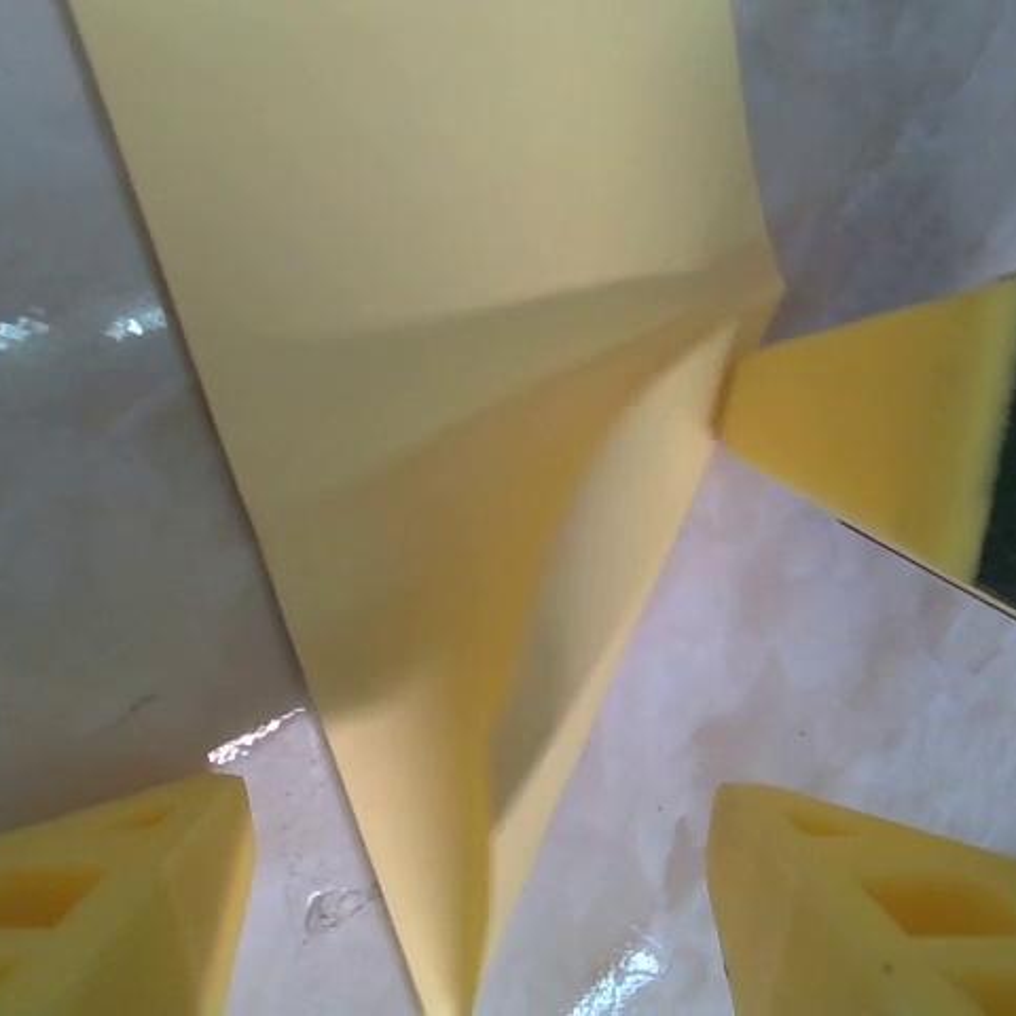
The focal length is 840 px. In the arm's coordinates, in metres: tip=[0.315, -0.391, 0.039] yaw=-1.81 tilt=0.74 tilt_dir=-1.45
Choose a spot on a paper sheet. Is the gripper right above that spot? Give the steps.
Paper sheet: pixel (458, 233)
Going straight down, the gripper lands at: (374, 747)
Error right in the picture ≈ 0.014 m
Error up in the picture ≈ 0.065 m
Picture right, in the arm's axes = (cos(yaw), sin(yaw)) = (cos(-1.81), sin(-1.81)) = (-0.237, -0.972)
Picture up, in the arm's axes = (-sin(yaw), cos(yaw)) = (0.972, -0.237)
Move = error right × picture right + error up × picture up = 0.014 × (-0.237, -0.972) + 0.065 × (0.972, -0.237) = (0.060, -0.029) m
New position = tip + move = (0.315, -0.391) + (0.060, -0.029) = (0.375, -0.420) m
Length of the move = √(0.060² + (-0.029)²) = 0.067 m
Lined up (within 0.02 m)? 0.067 ≥ 0.02, so no
